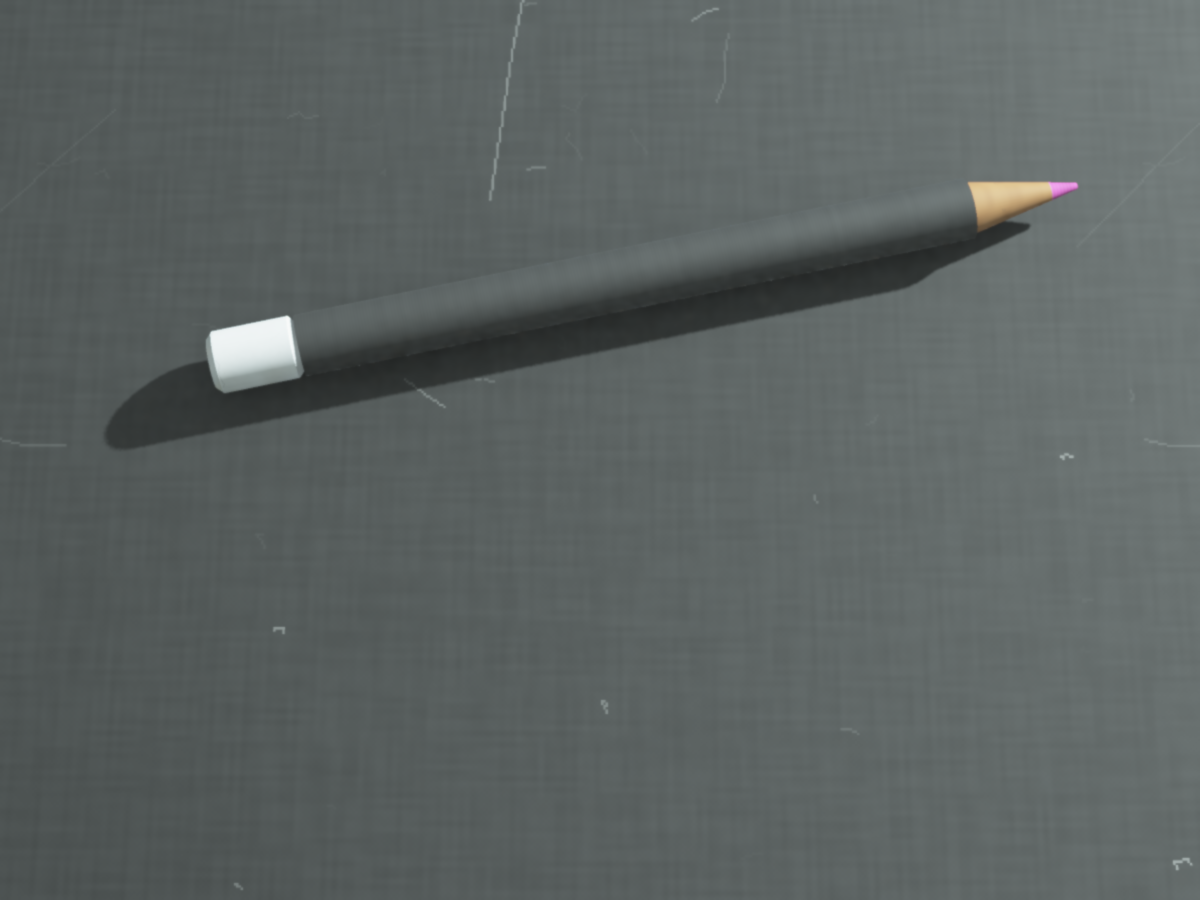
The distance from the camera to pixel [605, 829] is 13 inches.
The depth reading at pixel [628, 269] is 13 inches.
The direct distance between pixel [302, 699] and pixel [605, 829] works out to 2 inches.
